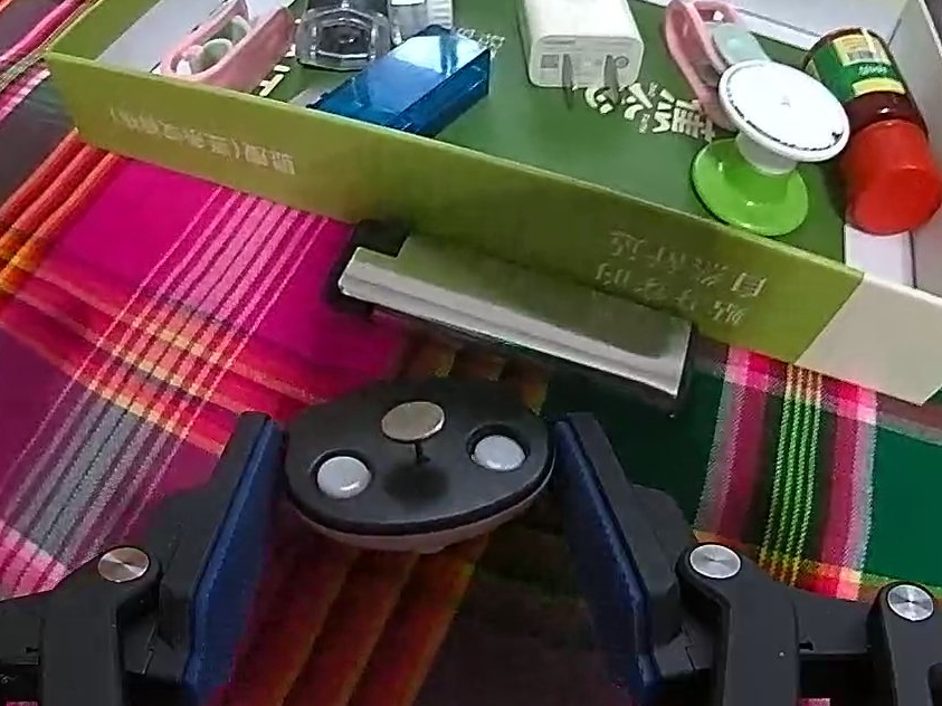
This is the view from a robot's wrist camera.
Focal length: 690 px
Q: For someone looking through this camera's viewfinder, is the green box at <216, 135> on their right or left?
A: left
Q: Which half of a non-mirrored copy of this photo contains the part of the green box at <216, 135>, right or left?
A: left
